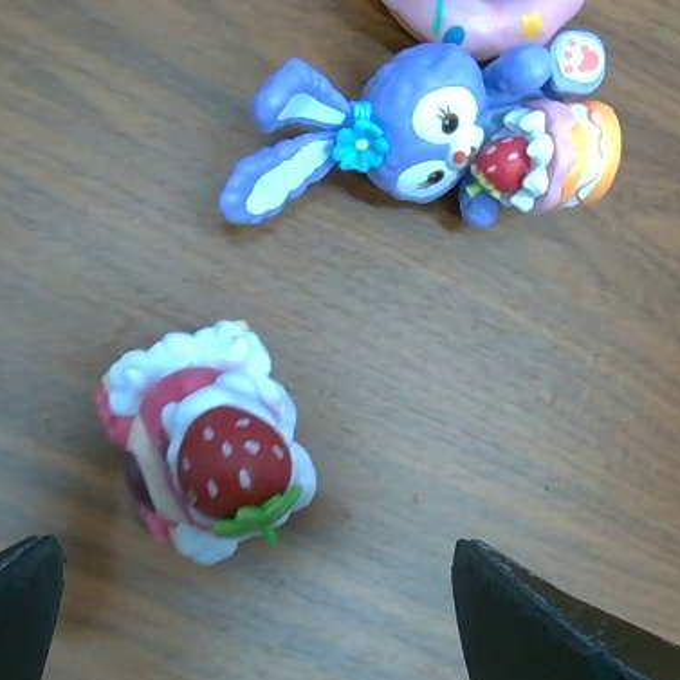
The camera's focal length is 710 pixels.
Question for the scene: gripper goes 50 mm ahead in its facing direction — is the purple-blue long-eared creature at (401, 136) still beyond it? Yes.
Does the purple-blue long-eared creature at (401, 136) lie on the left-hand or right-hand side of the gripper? Right.
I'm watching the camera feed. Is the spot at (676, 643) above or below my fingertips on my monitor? Below.
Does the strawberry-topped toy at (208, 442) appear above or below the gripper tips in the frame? Above.
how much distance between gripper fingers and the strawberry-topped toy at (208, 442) 35 mm.
